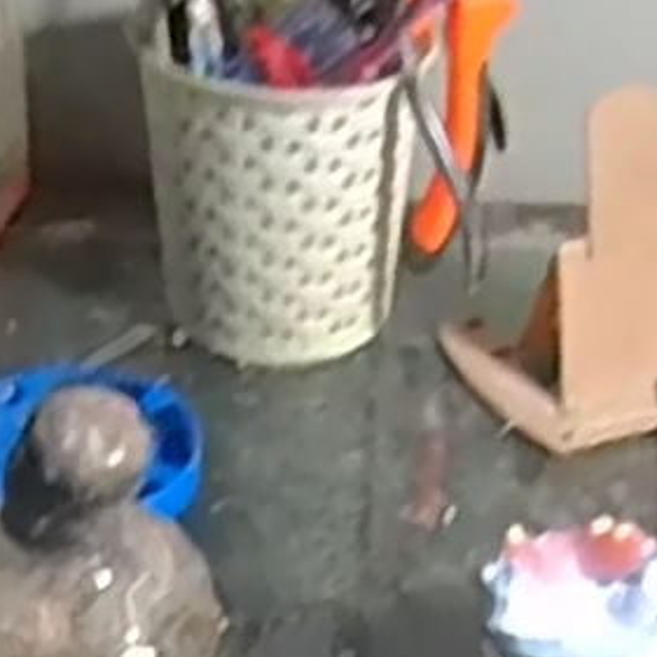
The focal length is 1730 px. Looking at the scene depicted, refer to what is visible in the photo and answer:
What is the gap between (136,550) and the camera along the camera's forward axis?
45.9 centimetres

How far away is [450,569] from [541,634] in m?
0.078

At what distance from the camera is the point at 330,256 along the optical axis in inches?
23.46

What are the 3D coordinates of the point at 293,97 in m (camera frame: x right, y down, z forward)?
(-0.011, -0.073, 0.557)

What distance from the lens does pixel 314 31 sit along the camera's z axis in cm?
59.5

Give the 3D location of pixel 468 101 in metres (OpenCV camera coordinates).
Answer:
(0.050, -0.080, 0.616)

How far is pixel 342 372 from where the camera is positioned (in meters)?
0.618

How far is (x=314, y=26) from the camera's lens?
595mm

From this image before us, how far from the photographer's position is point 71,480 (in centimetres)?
41.9

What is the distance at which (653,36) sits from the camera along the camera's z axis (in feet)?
2.465

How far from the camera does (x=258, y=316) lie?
1.993 ft

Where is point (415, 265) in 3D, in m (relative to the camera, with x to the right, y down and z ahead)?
(0.032, -0.023, 0.640)

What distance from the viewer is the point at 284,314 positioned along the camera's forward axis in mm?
605
